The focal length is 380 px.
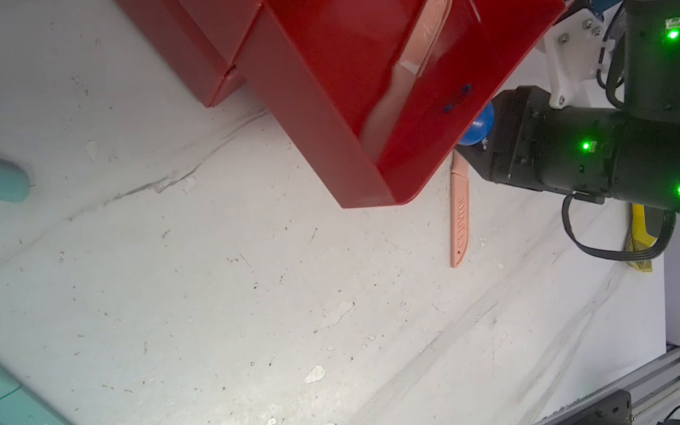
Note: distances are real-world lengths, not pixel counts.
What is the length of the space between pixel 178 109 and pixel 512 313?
0.367 meters

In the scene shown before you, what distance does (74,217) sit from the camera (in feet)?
0.786

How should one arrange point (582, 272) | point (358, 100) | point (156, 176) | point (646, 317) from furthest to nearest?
point (646, 317) > point (582, 272) > point (156, 176) > point (358, 100)

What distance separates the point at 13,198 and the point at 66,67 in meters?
0.077

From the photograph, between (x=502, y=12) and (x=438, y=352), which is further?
(x=438, y=352)

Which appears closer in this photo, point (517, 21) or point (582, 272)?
point (517, 21)

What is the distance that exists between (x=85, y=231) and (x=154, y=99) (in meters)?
0.088

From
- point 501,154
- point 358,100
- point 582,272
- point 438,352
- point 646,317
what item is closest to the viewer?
point 358,100

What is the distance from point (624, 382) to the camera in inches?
19.99

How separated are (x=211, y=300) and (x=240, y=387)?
6.4 centimetres

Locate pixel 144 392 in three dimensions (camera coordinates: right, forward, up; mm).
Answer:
(-125, 246, -109)

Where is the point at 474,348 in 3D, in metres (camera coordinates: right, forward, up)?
(0.140, 0.375, -0.133)

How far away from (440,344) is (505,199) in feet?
0.549

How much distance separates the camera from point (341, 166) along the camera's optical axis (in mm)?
193

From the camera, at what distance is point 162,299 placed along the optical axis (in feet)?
0.840

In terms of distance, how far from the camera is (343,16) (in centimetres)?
23.5

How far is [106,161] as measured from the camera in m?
0.249

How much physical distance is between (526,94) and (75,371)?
338 millimetres

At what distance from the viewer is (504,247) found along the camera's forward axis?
0.405 meters

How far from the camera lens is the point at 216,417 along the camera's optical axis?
0.863ft

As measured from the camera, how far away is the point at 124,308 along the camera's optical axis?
24.6cm

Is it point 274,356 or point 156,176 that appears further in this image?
point 274,356

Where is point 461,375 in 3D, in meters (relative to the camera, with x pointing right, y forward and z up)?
(0.124, 0.365, -0.155)
